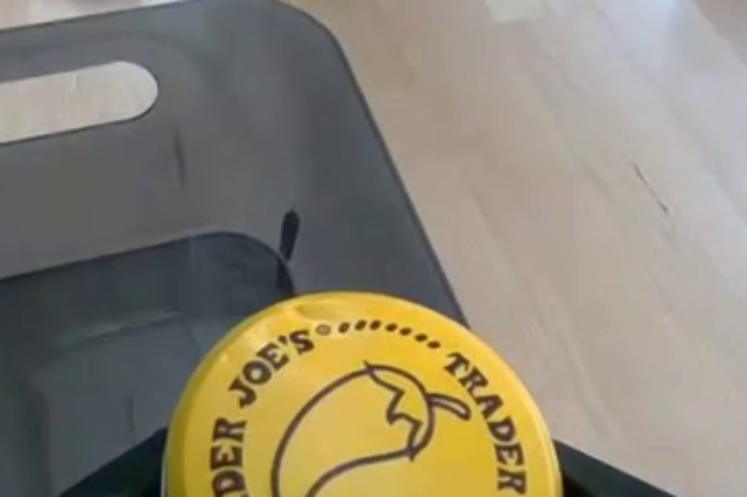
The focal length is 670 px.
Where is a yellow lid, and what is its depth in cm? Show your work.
Location: (365, 481)
Edge pixels: (168, 491), (559, 491)
Span in pixels = 559 - 168 = 391 px
Real span ~ 4.3 cm
Depth = focal length * real span / span in pixels = 670 * 4.3 / 391 = 7.4 cm
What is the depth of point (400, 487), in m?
0.072
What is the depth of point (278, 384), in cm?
7.7
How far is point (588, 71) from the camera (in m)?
0.243
